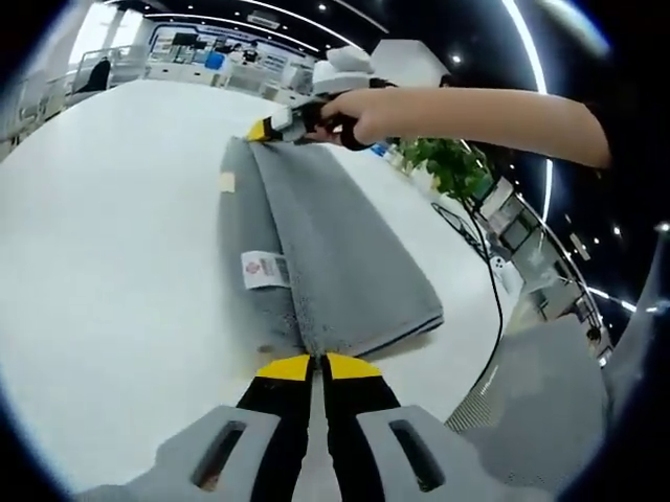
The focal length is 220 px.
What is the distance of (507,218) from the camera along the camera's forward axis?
4601 mm

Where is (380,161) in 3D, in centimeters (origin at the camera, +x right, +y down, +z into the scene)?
(20.7, -36.0, 80.0)

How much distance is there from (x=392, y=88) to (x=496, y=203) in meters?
6.520

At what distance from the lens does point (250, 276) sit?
0.471 ft

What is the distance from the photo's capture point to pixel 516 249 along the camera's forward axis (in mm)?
4290

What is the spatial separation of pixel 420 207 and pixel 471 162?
35.6cm

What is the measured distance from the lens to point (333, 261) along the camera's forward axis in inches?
6.84

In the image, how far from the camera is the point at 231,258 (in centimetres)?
14.7

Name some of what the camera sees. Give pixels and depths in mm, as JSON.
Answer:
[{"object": "white fabric label", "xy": [264, 269], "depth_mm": 150}]

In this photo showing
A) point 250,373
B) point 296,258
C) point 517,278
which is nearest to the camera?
point 250,373

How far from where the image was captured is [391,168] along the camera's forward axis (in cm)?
80.2

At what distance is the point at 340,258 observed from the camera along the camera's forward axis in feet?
0.597

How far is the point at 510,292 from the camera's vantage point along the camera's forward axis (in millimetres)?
554

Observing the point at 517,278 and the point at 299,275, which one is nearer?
the point at 299,275

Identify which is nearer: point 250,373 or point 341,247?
point 250,373

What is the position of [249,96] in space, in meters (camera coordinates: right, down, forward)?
(-0.330, -0.663, 0.722)

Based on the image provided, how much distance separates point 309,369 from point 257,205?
156 millimetres

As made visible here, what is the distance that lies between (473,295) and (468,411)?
25.3 cm
